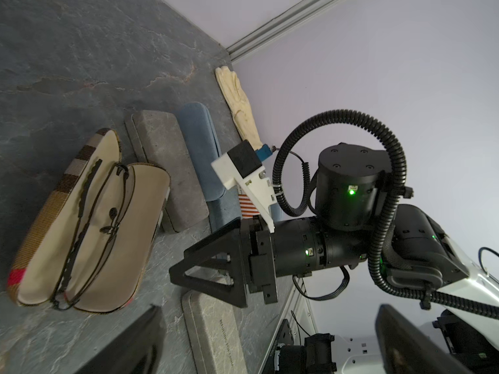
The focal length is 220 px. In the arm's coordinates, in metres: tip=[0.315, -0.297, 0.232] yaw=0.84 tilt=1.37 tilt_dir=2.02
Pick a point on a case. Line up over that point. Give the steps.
Case: at (85, 248)
Going straight down, the gripper lands at: (27, 345)
Offset right in the picture ≈ -0.009 m (as if seen from straight overhead; perspective puts the point's pixel right of the landing spot)
Offset up in the picture ≈ 0.066 m
Picture right, in the arm's axes = (cos(yaw), sin(yaw)) = (cos(0.84), sin(0.84)) = (0.667, 0.745)
Picture up, in the arm's axes = (-sin(yaw), cos(yaw)) = (-0.745, 0.667)
Move = offset right × picture right + offset up × picture up = -0.009 × (0.667, 0.745) + 0.066 × (-0.745, 0.667) = (-0.055, 0.037) m
New position = tip + move = (0.315, -0.297) + (-0.055, 0.037) = (0.260, -0.260) m
Length of the move = √((-0.055)² + 0.037²) = 0.066 m
Lined up already (within 0.02 m)? 0.066 ≥ 0.02, so no
